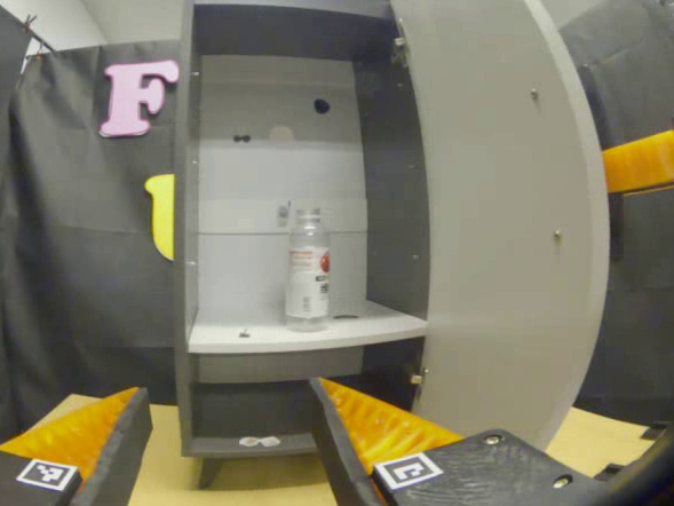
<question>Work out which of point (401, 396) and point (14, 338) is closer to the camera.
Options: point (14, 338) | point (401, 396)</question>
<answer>point (401, 396)</answer>
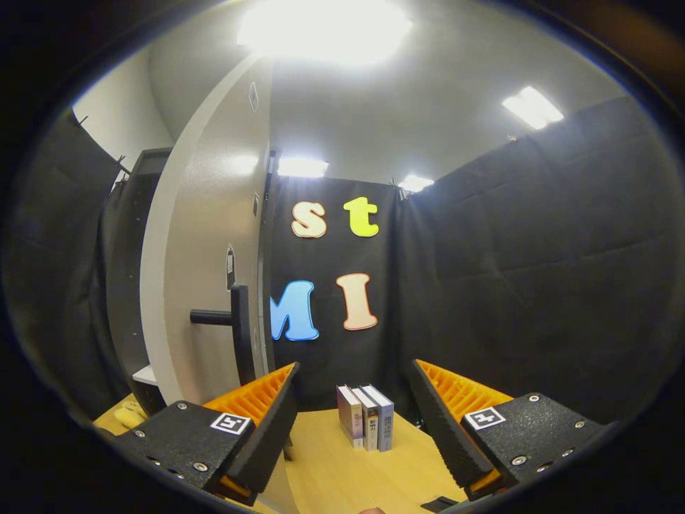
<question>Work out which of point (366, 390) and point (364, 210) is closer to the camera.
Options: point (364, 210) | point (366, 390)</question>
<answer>point (366, 390)</answer>
